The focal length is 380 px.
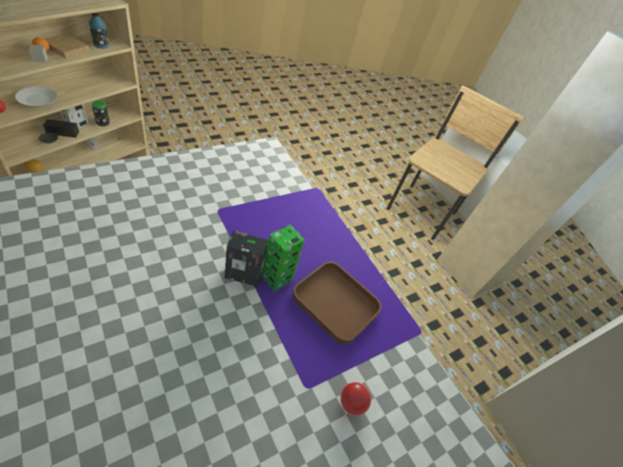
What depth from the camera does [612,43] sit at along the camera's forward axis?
4.838ft

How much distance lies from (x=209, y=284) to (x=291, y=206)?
43.4 centimetres

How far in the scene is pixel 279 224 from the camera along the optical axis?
4.335 ft

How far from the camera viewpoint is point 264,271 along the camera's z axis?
1136 mm

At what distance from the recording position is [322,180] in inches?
112.33

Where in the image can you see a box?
(282,257)

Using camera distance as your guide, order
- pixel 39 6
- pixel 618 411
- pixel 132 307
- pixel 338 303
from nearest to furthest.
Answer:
pixel 132 307 → pixel 338 303 → pixel 618 411 → pixel 39 6

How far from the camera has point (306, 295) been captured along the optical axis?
45.32 inches

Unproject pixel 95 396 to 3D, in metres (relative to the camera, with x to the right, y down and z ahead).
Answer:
(-0.489, 0.369, 0.864)

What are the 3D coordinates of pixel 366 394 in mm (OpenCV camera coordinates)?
(133, 390, 925)

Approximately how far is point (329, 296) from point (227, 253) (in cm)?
34.1

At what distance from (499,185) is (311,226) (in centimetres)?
123.7

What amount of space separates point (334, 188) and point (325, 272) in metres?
1.663

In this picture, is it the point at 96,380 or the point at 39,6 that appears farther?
the point at 39,6

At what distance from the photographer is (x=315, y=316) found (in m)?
1.088

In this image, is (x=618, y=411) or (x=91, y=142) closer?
(x=618, y=411)

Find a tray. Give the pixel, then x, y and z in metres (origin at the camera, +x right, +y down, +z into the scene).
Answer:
[336, 302], at (0.077, 0.209, 1.157)

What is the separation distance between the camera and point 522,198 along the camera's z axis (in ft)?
6.380

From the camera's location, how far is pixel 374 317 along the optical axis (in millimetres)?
1122
